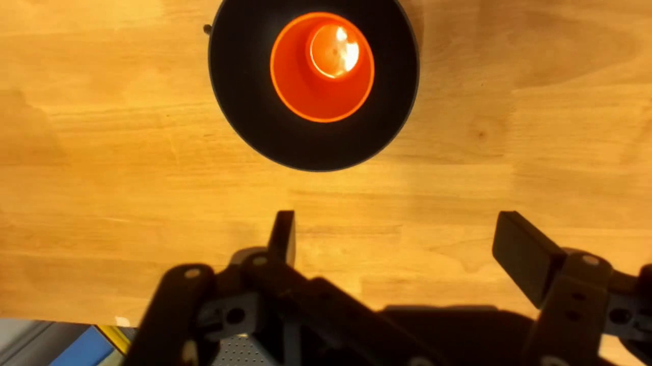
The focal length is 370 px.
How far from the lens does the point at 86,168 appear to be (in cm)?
47.8

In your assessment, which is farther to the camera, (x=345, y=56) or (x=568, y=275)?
(x=345, y=56)

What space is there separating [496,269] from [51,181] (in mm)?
588

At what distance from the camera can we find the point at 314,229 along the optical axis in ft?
1.548

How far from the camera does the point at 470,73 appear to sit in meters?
0.350

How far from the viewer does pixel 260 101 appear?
1.182 feet

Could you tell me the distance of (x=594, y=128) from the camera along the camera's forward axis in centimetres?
35.8

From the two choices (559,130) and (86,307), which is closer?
(559,130)

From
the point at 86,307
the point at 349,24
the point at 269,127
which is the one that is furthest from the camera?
the point at 86,307

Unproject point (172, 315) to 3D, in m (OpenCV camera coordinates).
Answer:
(-0.037, 0.032, 0.090)

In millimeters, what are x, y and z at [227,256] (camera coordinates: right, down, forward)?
(-139, 100, 519)

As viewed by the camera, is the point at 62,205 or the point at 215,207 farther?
the point at 62,205

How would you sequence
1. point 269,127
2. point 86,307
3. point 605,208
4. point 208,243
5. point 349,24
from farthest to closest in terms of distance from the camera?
1. point 86,307
2. point 208,243
3. point 605,208
4. point 269,127
5. point 349,24

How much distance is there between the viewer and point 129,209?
1.651 feet

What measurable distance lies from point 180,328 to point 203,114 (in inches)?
14.26

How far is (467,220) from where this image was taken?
1.417 feet

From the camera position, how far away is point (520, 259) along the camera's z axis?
14.1 centimetres

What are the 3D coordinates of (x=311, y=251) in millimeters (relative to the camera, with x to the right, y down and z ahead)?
(-21, 89, 491)

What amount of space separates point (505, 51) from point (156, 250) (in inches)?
19.65

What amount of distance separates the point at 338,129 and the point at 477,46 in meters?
0.146

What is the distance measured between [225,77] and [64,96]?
9.28 inches

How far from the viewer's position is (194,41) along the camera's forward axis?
37.5 cm

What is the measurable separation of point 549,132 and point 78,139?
20.86 inches
